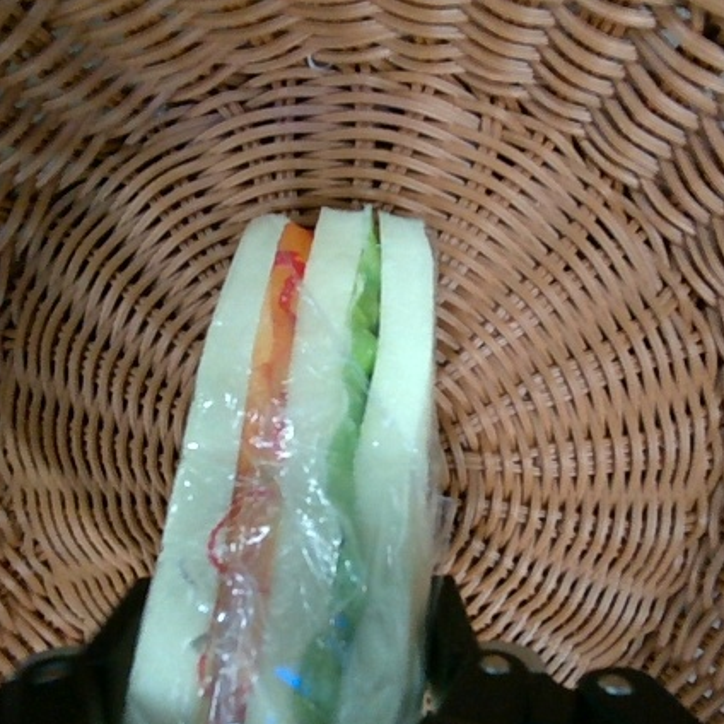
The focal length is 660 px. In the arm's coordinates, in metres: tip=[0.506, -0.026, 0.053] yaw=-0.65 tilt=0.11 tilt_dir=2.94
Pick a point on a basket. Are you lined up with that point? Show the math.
Basket: at (654, 166)
Where the gripper would land: (324, 601)
Gap right in the image ≈ 0.079 m
Gap up in the image ≈ 0.104 m
Image right, in the arm's axes = (cos(yaw), sin(yaw)) = (cos(-0.65), sin(-0.65)) = (0.796, -0.605)
Image up, in the arm's axes = (-sin(yaw), cos(yaw)) = (0.605, 0.796)
Move = gap right * image right + gap up * image up = 0.079 * (0.796, -0.605) + 0.104 * (0.605, 0.796) = (0.126, 0.035) m
Target = tip + move = (0.506, -0.026) + (0.126, 0.035) = (0.632, 0.009) m
Distance to move = sqrt(0.126^2 + 0.035^2) = 0.131 m
Lined up (within 0.02 m)? 0.131 >= 0.02, so no
